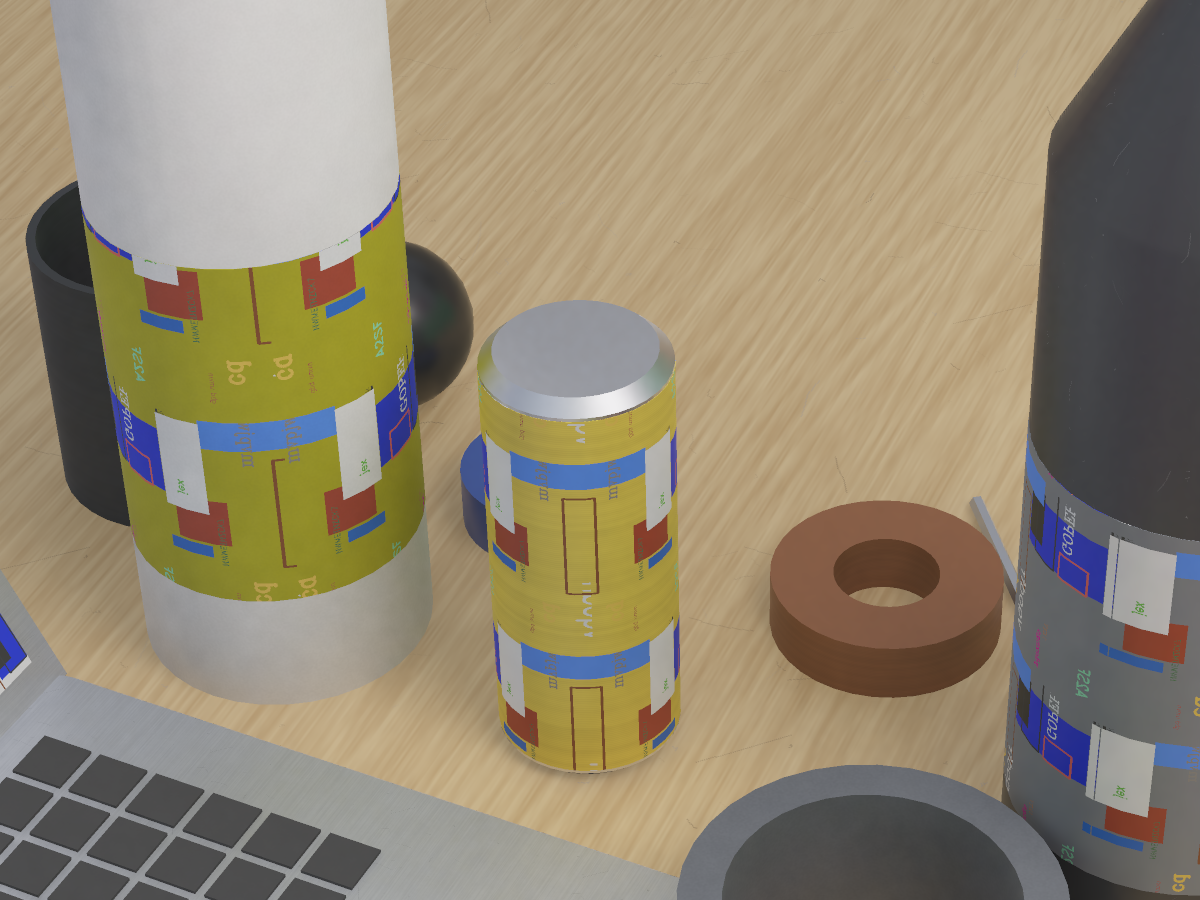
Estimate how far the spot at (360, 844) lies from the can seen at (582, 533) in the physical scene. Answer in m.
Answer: 0.107 meters.
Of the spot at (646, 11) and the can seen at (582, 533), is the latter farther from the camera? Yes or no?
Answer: No.
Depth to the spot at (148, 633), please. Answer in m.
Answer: 0.925 meters.
